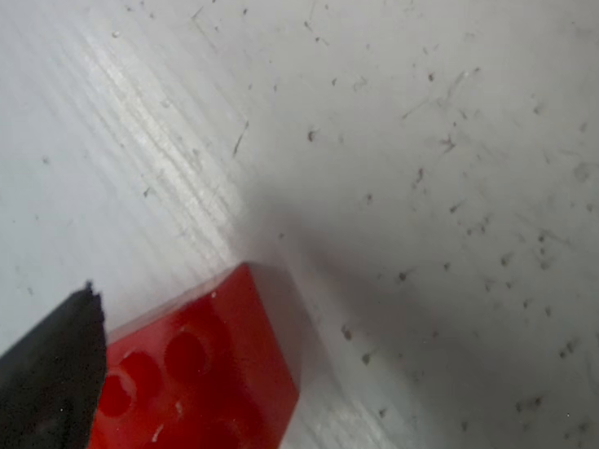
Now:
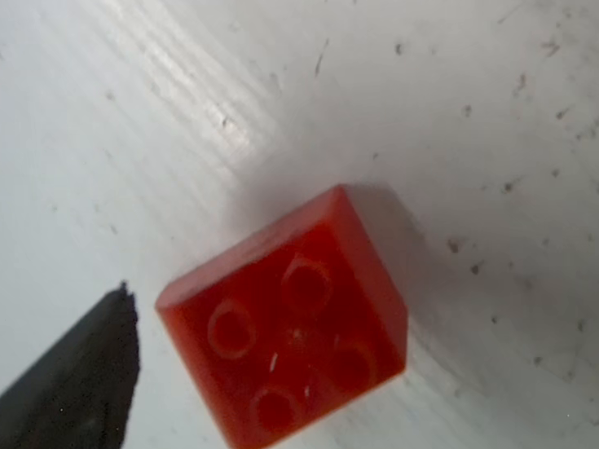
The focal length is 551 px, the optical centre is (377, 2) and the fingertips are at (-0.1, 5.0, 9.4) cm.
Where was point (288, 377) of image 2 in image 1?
out of view
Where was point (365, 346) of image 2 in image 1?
[238, 427]
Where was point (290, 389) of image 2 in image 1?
out of view
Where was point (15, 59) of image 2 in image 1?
out of view
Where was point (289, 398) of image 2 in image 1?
out of view
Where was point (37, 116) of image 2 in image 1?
out of view
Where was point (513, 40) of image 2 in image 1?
[413, 135]
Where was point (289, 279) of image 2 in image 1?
[183, 351]
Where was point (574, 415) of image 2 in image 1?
out of view
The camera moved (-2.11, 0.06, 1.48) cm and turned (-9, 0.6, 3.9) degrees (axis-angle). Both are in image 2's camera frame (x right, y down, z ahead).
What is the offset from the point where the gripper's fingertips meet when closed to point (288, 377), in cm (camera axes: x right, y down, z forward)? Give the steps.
Same point in image 1: out of view, so can't triangulate
Estimated depth ≈ 10.4 cm
Right of the camera ≈ -1.7 cm
Down from the camera ≈ 6.7 cm
Offset = (right, down, depth) - fingertips = (-1.7, 6.7, 10.4) - (-0.1, 5.0, 9.4) = (-1.6, 1.7, 1.0) cm
Would the fingertips close on that exact spot? no
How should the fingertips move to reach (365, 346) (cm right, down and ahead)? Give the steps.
Same point in image 1: (238, 427)
Lens distortion: small
Corrected for the turn = (238, 427) rotated by (9, -0.6, -3.9) degrees = (270, 311)
Shift in x = 270 - 365 = -95 px
Pixels from centre = 270 - 377 = -107 px
Depth = (focal length * move right - pixels from centre * move ahead) / shift = (551 * (-2.11) - (-107) * 1.48) / (-95) = (-1162.61 - (-158.36)) / (-95) = -1004.25 / (-95) = 10.6 cm
Right of the camera ≈ -0.2 cm
Down from the camera ≈ 6.3 cm
Offset = (right, down, depth) - fingertips = (-0.2, 6.3, 10.6) - (-0.1, 5.0, 9.4) = (-0.1, 1.3, 1.2) cm
Would the fingertips close on that exact spot? maybe
